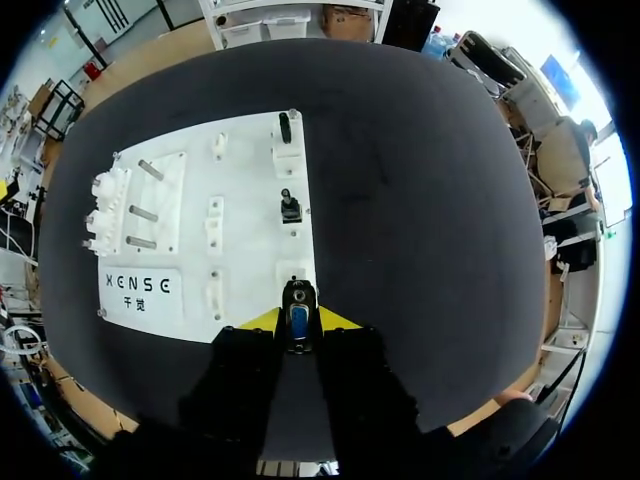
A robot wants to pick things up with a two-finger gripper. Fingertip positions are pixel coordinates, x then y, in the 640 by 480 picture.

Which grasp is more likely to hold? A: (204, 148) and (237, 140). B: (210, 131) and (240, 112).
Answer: A

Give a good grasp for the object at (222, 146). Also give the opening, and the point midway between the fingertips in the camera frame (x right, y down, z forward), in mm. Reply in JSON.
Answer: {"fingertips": [[207, 147], [235, 144]], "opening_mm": 34, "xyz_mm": [-98, -99, 209]}

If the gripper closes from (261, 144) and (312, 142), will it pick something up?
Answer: Yes

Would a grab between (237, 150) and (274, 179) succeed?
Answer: No

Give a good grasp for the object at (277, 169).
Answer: [[268, 142], [305, 137]]

